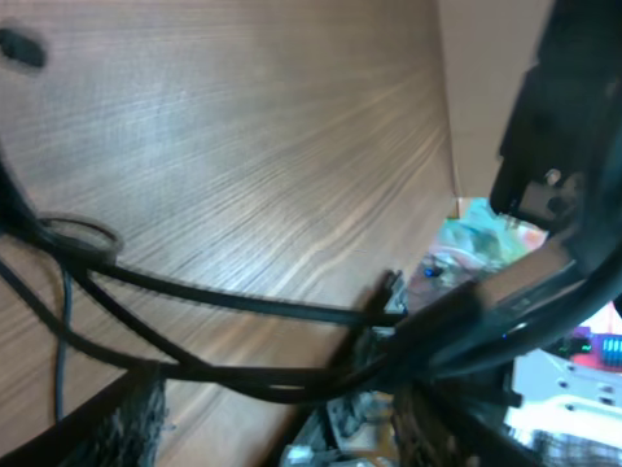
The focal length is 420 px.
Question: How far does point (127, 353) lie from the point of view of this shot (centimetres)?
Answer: 23.6

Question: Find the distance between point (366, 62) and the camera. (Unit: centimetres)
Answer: 49.8

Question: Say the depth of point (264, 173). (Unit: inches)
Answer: 13.4

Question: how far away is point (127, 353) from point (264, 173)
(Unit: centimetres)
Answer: 17.1

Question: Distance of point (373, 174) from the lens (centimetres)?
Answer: 52.4

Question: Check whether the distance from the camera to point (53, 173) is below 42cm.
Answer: Yes.

